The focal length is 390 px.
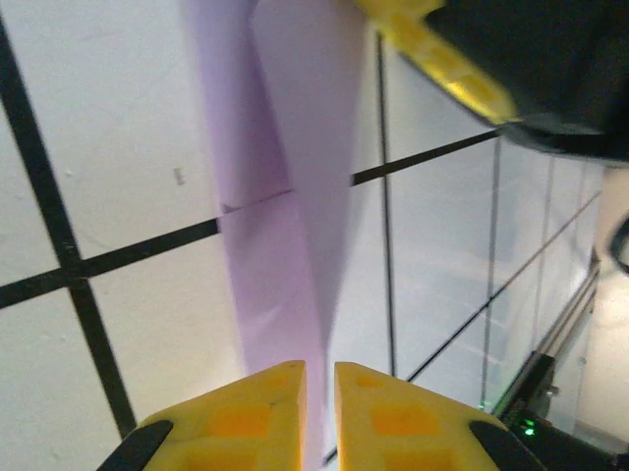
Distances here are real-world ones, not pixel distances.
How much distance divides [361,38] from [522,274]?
0.225 meters

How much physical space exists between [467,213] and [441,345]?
0.069 meters

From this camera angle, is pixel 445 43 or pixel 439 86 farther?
pixel 439 86

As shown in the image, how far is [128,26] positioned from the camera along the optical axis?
0.239 feet

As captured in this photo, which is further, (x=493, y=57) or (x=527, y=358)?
(x=527, y=358)

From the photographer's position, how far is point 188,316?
93 millimetres

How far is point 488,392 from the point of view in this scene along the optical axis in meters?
0.270

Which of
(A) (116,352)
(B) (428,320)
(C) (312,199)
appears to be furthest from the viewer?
(B) (428,320)

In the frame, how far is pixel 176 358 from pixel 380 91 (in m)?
0.101

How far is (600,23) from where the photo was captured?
78mm

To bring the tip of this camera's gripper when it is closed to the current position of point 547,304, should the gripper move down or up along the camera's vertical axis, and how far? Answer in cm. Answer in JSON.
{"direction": "down", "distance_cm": 2.6}

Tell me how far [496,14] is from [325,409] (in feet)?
0.418

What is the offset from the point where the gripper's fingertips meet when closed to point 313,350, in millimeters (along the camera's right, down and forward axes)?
(-1, 3, 34)

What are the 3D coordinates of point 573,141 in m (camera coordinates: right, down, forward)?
(0.069, -0.026, 0.103)

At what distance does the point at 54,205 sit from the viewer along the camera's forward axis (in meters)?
0.070

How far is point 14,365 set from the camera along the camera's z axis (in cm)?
7.0

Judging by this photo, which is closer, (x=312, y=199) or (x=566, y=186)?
(x=312, y=199)

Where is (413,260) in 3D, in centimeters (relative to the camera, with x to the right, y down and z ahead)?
(4.2, 1.0, 16.3)

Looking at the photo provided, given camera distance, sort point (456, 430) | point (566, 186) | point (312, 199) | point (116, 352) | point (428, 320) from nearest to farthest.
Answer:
1. point (456, 430)
2. point (116, 352)
3. point (312, 199)
4. point (428, 320)
5. point (566, 186)

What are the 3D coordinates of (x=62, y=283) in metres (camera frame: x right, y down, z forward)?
(-0.047, 0.009, 0.073)

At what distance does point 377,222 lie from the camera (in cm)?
14.0

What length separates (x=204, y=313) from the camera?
3.80 inches

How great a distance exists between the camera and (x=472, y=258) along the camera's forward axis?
0.677 feet

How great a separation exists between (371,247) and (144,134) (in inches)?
3.40

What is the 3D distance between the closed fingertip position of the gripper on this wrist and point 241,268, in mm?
34

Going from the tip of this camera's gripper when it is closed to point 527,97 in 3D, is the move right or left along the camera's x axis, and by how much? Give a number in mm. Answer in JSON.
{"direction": "right", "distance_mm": 44}

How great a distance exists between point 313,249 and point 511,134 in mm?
68
